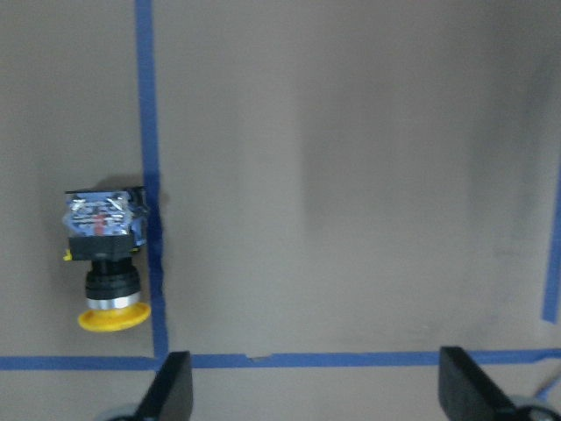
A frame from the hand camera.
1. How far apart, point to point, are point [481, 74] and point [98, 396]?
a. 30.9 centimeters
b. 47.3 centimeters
a.
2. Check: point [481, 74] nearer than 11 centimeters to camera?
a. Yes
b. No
b.
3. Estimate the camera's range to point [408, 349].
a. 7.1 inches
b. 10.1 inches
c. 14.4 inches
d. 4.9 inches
b.
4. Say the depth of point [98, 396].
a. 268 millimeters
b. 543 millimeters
a.
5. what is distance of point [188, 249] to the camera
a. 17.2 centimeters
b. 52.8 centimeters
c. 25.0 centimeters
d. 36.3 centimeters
c.
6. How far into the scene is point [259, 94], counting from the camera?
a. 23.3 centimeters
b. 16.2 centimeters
a.
